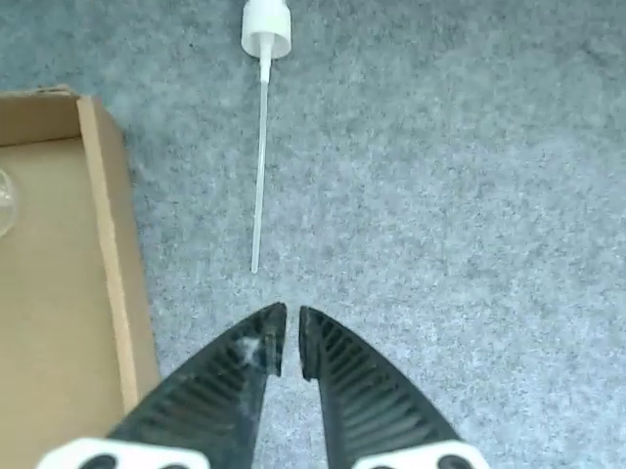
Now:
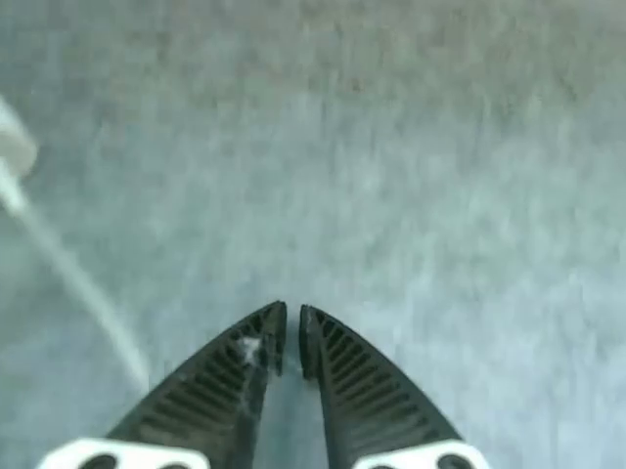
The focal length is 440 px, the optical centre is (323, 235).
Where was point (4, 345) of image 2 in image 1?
[143, 169]
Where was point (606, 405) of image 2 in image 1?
[479, 222]
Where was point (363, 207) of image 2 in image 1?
[347, 99]
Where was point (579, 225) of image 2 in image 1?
[484, 116]
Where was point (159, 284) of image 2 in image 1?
[225, 140]
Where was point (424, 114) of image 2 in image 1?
[392, 37]
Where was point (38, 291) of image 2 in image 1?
[158, 140]
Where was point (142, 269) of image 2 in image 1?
[215, 131]
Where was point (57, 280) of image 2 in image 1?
[168, 135]
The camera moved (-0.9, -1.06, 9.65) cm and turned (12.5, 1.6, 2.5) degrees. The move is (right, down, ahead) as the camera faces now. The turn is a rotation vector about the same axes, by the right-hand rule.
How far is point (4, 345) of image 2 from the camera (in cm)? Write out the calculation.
Match in image 1: (143, 169)
Lens distortion: small
Corrected for the turn = (143, 169) rotated by (-12.5, -1.6, -2.5) degrees = (129, 274)
Shift in x = 129 - 4 = 125 px
Pixels from centre = 129 - 323 = -194 px
Depth = (focal length * move right - pixels from centre * move ahead) / shift = (440 * (-0.9) - (-194) * 9.65) / 125 = (-396 - (-1872.1)) / 125 = 1476.1 / 125 = 11.8 cm
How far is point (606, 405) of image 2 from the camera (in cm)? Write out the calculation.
Match in image 1: (479, 222)
Lens distortion: small
Corrected for the turn = (479, 222) rotated by (-12.5, -1.6, -2.5) degrees = (469, 312)
Shift in x = 469 - 606 = -137 px
Pixels from centre = 469 - 323 = 146 px
Depth = (focal length * move right - pixels from centre * move ahead) / shift = (440 * (-0.9) - 146 * 9.65) / (-137) = (-396 - 1408.9) / (-137) = -1804.9 / (-137) = 13.2 cm
